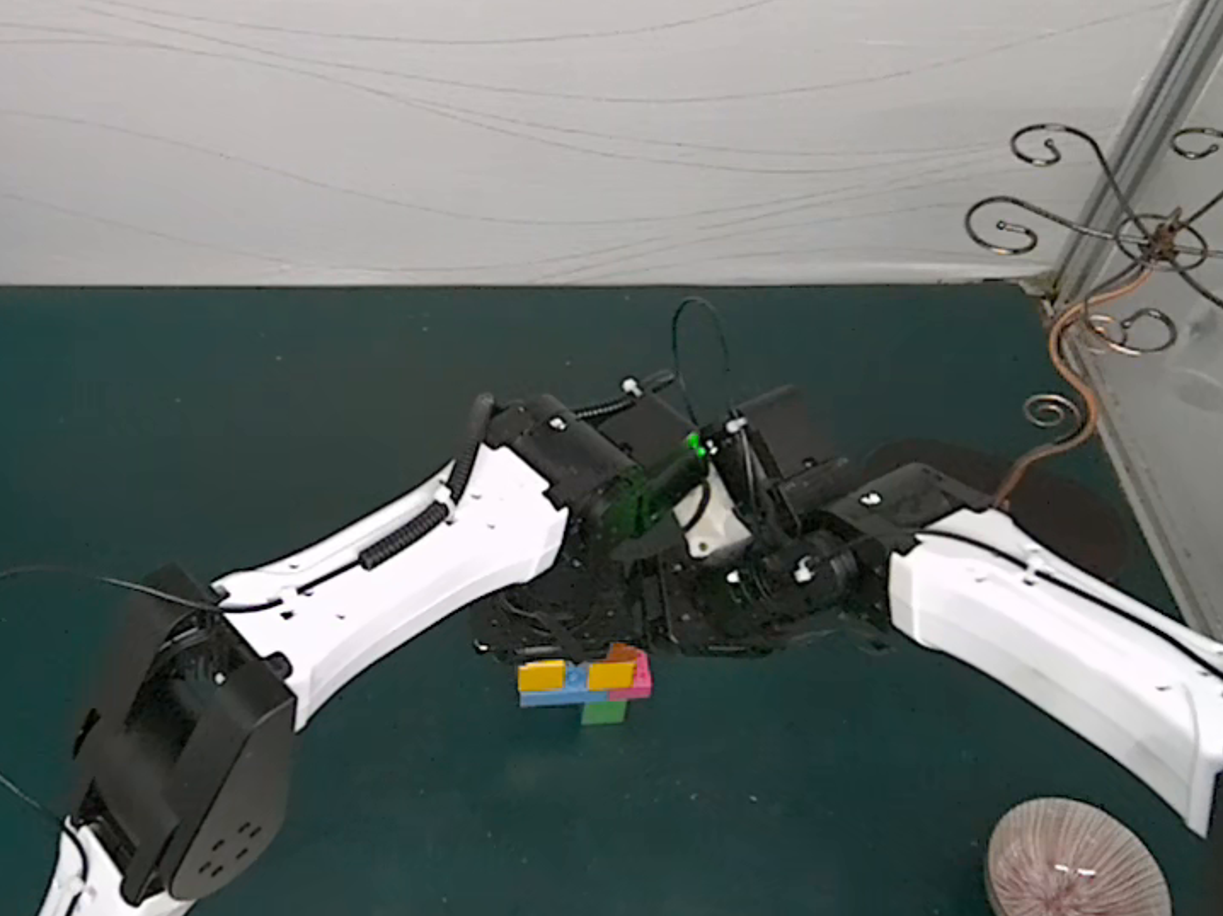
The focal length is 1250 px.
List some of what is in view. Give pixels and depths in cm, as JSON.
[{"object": "copper curled hook stand", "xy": [1143, 249], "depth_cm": 82.4}, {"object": "green mat", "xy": [895, 862], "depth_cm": 86.5}, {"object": "pink patterned round bowl", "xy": [1062, 870], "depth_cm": 84.7}]
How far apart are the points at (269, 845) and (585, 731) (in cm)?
41.7
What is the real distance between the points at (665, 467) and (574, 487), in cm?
11.8
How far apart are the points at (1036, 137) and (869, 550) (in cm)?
43.5
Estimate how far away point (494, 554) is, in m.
0.595
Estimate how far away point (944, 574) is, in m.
0.599
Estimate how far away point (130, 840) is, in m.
0.551
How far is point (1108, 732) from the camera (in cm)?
52.2
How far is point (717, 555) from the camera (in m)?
0.787
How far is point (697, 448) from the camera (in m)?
0.739
